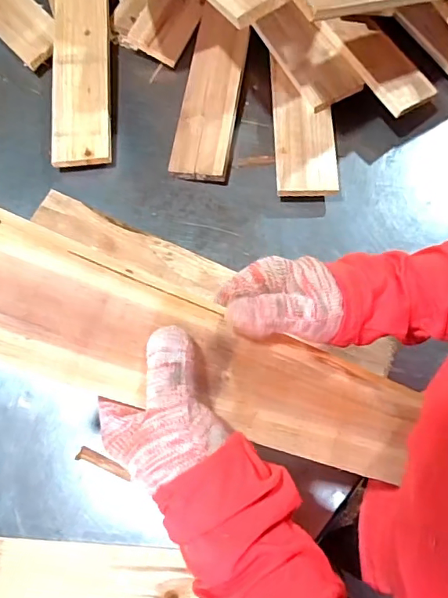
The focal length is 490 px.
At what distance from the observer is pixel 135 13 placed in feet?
2.496

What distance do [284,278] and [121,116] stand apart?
49.6 centimetres

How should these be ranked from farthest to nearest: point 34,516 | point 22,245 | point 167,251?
1. point 167,251
2. point 34,516
3. point 22,245

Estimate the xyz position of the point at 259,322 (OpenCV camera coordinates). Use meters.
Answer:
(0.024, 0.015, 0.322)

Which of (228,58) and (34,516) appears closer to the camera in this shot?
(34,516)

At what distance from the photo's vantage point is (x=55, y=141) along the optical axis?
0.680 m

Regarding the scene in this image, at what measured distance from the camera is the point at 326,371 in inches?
14.54

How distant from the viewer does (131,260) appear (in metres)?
0.622

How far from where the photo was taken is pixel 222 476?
0.909ft

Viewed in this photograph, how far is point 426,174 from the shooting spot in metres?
0.661

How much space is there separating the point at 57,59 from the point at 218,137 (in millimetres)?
272

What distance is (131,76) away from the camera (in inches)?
29.38

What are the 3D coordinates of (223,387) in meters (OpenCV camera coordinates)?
(0.001, 0.059, 0.329)

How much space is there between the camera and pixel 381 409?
39.4cm

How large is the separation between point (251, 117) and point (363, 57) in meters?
0.172

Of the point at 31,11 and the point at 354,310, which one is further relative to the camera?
the point at 31,11

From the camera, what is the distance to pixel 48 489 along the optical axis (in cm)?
55.1

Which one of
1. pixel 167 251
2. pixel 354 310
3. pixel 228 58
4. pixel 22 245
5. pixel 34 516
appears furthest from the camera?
pixel 228 58

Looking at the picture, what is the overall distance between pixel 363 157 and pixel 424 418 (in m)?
0.452

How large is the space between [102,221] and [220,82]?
26.2 centimetres

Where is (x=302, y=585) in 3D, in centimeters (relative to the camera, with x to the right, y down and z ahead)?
(4.6, 16.4, 28.3)

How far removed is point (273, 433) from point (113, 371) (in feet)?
0.413

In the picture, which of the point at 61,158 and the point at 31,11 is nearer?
the point at 61,158
